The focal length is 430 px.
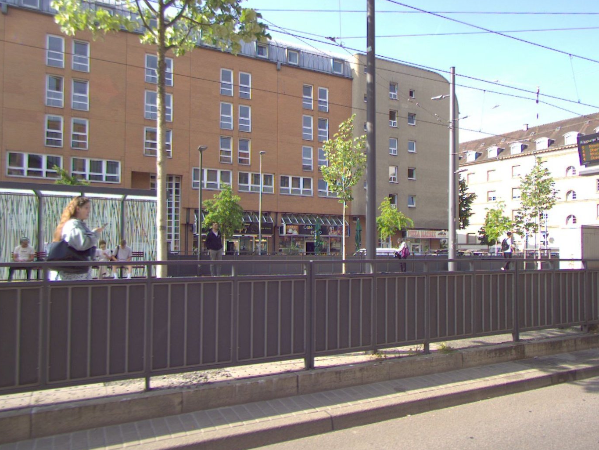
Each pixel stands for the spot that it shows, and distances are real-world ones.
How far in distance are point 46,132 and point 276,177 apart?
59.6 feet

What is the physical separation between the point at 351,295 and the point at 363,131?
1631 millimetres

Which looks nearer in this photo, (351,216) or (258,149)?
(258,149)

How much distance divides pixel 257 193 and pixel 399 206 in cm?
1509

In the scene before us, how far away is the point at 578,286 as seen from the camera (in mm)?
5838

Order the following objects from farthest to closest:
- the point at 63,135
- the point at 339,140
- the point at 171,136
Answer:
the point at 171,136 → the point at 63,135 → the point at 339,140

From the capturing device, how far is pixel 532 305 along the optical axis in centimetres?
540

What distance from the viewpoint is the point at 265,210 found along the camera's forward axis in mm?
38859

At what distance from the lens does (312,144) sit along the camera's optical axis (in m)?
40.4

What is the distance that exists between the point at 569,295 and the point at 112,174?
33.7m

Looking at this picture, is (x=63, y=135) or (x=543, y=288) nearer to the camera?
(x=543, y=288)

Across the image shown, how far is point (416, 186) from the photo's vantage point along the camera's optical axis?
44921 millimetres

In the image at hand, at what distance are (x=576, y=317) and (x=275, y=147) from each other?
34234 mm

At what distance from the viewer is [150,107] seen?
4060mm

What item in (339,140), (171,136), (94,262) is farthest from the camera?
(171,136)

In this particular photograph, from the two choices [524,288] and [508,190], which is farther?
[508,190]

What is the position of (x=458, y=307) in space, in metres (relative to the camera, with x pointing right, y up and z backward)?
(1.79, -0.89, -4.84)

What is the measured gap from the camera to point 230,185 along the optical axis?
120 ft

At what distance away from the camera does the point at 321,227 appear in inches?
1568

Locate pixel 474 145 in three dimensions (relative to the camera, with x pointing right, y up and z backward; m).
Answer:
(29.62, 12.91, -73.52)

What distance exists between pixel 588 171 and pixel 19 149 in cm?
3339

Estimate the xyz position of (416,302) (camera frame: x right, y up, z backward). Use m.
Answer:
(1.25, -0.79, -4.58)

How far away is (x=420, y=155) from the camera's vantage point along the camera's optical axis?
4532 centimetres
